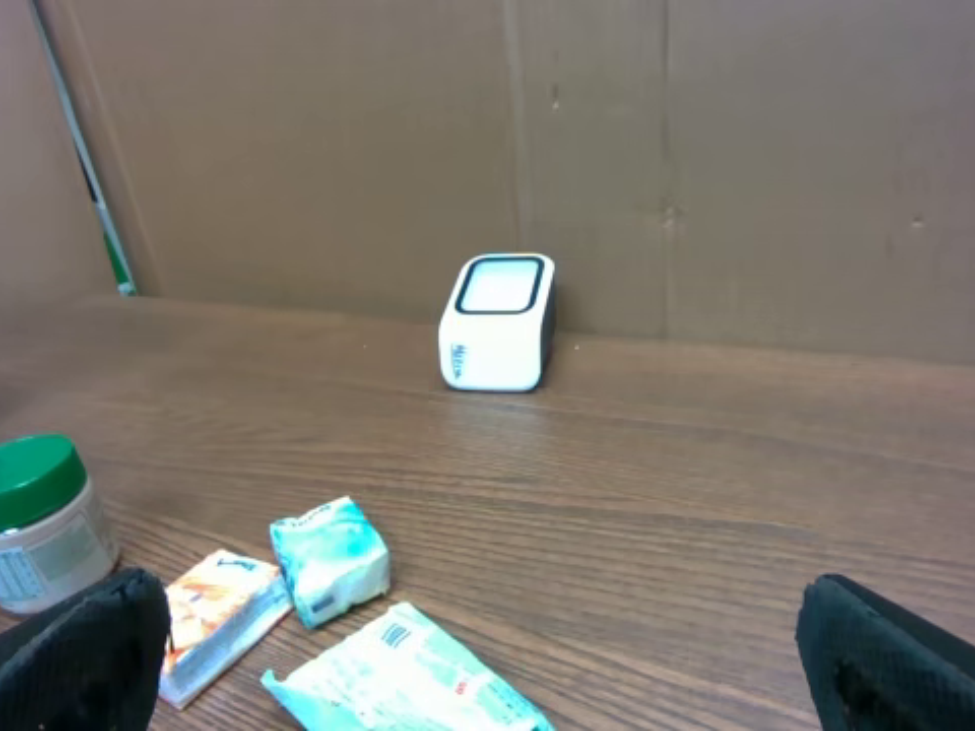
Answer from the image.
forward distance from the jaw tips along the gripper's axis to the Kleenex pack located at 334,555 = 8.0 inches.
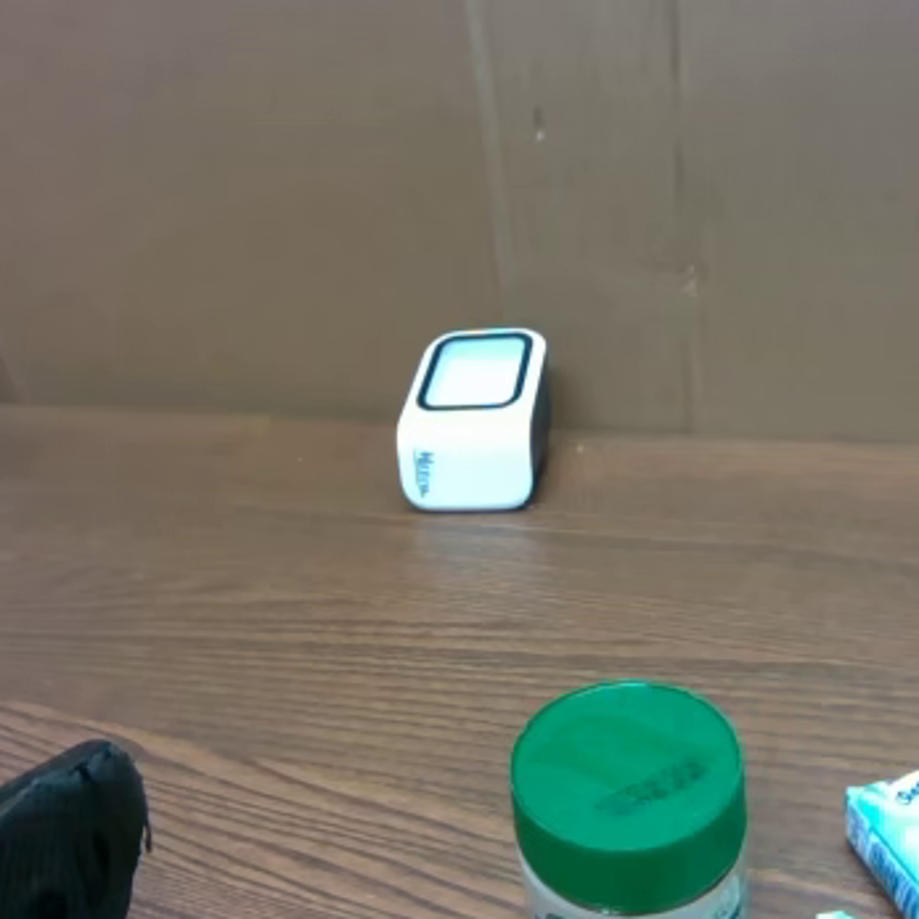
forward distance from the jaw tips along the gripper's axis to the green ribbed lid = 4.4 inches.
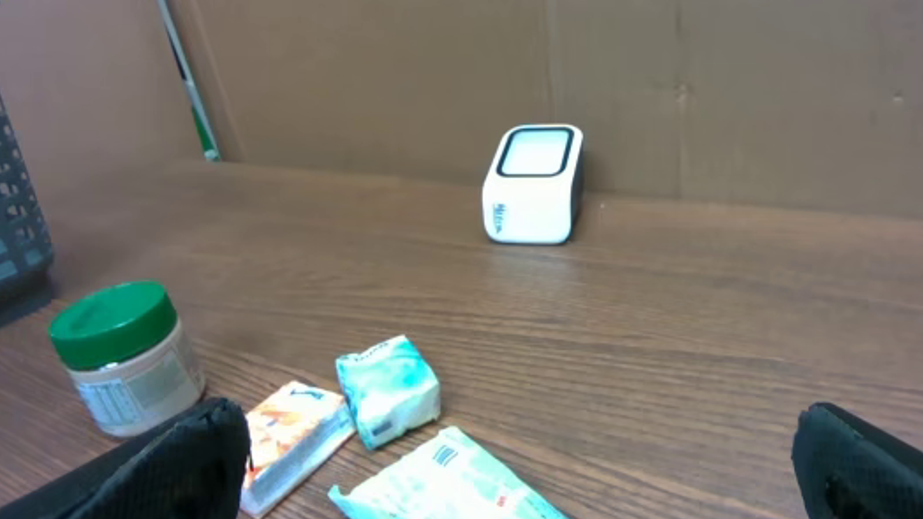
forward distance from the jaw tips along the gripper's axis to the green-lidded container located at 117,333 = 8.3 inches.
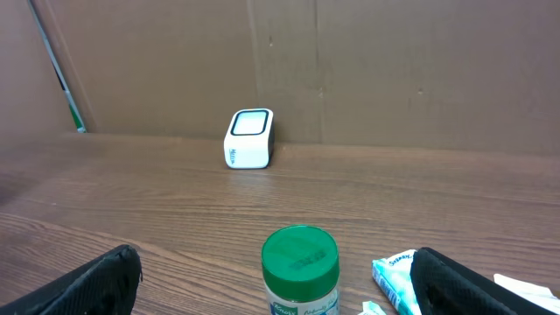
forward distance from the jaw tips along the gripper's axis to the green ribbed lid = 4.4 inches.
